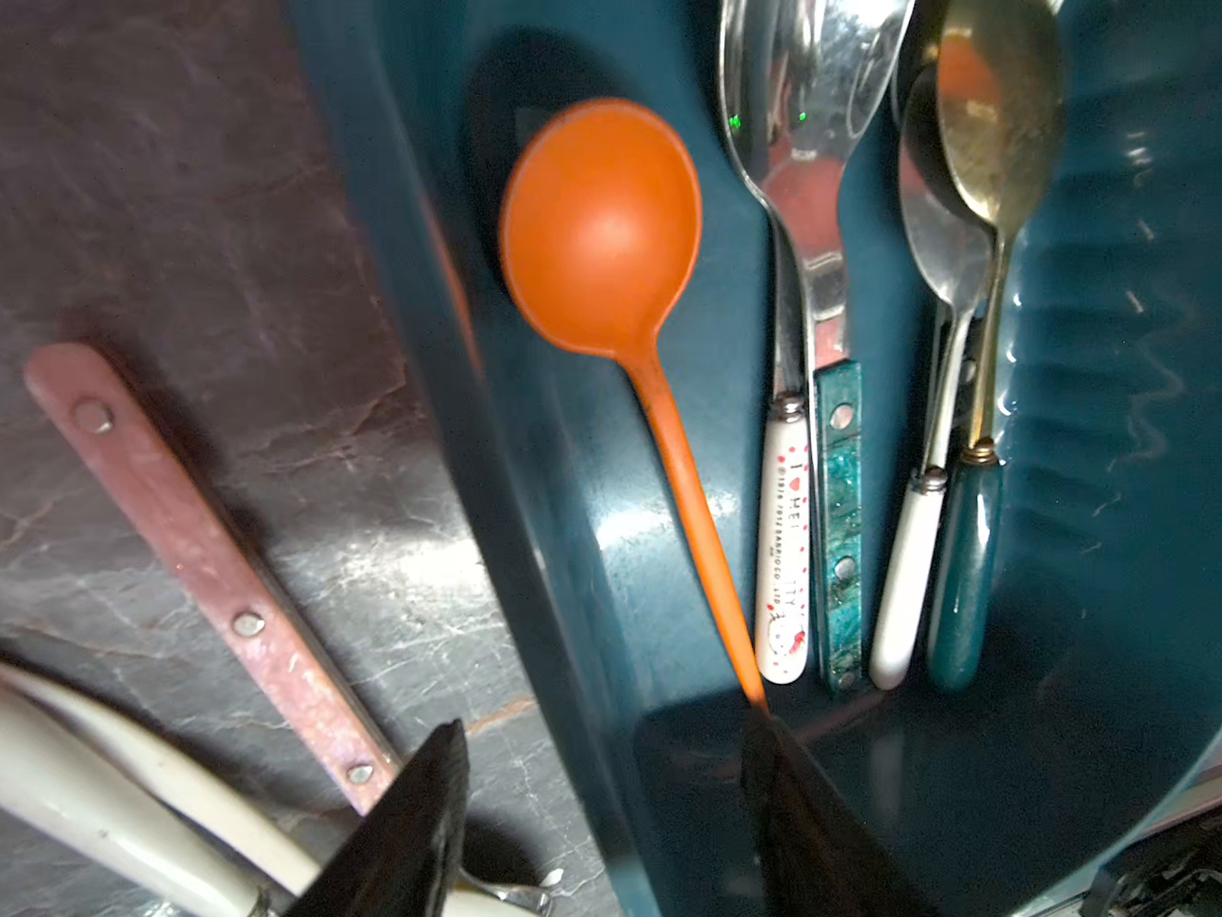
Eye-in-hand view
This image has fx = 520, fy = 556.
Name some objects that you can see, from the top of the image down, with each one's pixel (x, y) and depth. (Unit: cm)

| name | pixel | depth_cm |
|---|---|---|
| teal handled spoon | [1000, 110] | 10.8 |
| orange spoon | [601, 221] | 9.4 |
| white handled utensil | [782, 615] | 14.8 |

